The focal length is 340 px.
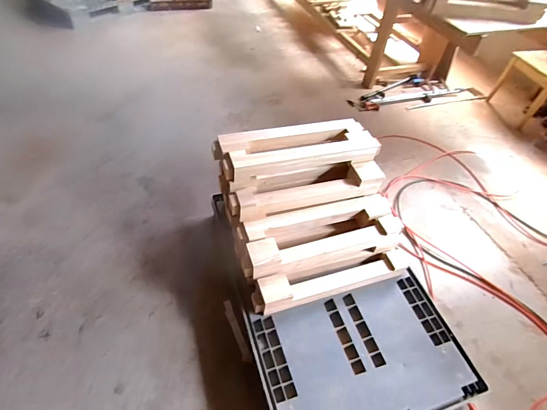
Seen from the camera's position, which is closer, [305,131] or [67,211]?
[305,131]

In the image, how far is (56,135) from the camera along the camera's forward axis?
201.1 cm

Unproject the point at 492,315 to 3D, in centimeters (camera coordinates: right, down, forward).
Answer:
(95.8, 48.3, 148.5)

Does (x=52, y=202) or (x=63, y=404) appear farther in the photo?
(x=52, y=202)

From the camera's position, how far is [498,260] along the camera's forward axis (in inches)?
67.73

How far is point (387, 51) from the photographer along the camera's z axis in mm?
2612

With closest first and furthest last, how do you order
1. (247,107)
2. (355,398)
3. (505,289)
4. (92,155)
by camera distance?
1. (355,398)
2. (505,289)
3. (92,155)
4. (247,107)

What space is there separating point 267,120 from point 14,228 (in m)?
1.585

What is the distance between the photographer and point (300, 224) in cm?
144.3

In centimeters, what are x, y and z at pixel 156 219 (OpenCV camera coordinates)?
(-60.6, 7.7, 175.6)

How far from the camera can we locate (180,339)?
1386 mm

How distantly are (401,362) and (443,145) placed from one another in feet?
5.067

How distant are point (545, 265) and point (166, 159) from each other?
209.5cm

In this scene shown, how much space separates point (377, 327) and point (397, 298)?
163 mm

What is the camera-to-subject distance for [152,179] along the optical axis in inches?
75.44

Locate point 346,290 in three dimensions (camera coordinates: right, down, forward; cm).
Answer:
(30.1, 35.3, 141.1)

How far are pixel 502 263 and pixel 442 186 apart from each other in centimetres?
53.1

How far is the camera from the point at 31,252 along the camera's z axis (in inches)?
62.42

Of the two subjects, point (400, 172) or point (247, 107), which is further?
point (247, 107)

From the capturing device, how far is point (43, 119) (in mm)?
2081

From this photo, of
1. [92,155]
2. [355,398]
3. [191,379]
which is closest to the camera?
[355,398]

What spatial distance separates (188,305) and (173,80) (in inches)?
74.96

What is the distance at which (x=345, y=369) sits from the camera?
4.052ft
